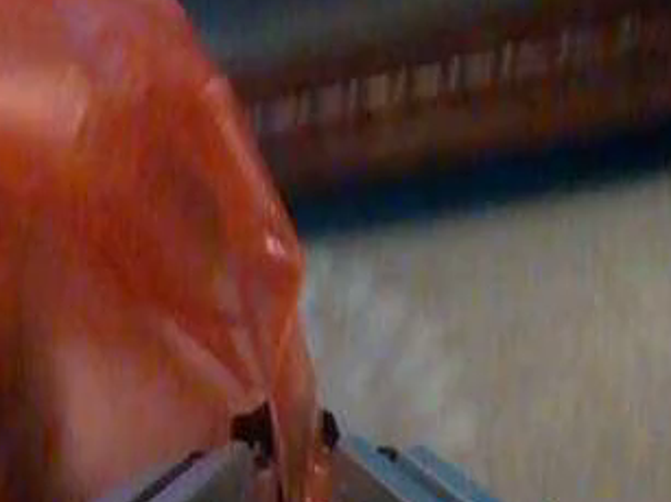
Under 0.3 m from the camera, the surface at column 602, row 282?
no
Who is nearer to the camera, the surface at column 512, row 186 or the surface at column 634, row 108? Answer in a sentence.
It looks like the surface at column 634, row 108 is nearer.
I'd like the distance from the camera to the surface at column 442, row 365. Answer in meters. Answer in a sentence.
I'd say 0.537 m.
Give the depth of the surface at column 433, row 249 relative to the camera. Answer in meters. Answer in a sentence.
I'd estimate 0.647 m.
